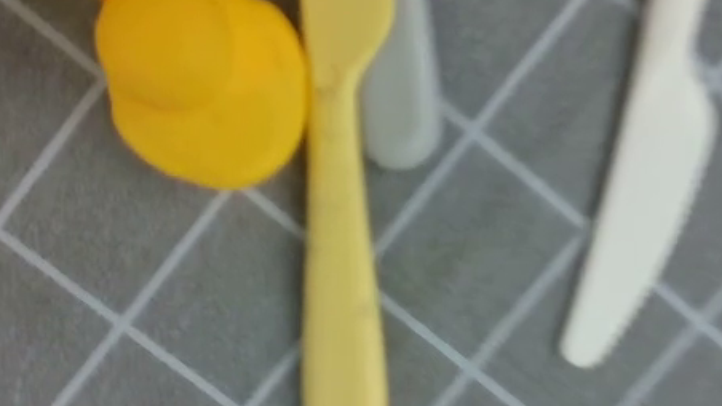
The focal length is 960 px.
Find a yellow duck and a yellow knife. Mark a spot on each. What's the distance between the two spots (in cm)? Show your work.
Yellow duck: pixel (206, 79), depth: about 21.3 cm
Yellow knife: pixel (341, 205), depth: about 24.1 cm
Offset across the image: about 3.7 cm
Depth offset = 24.1 - 21.3 = 2.8 cm
Straight-line distance = sqrt(offset across the image^2 + depth offset^2) = sqrt(3.7^2 + 2.8^2) = 4.6 cm
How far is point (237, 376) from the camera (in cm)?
25.9
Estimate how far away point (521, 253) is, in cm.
25.4
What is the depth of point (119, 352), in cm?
25.9
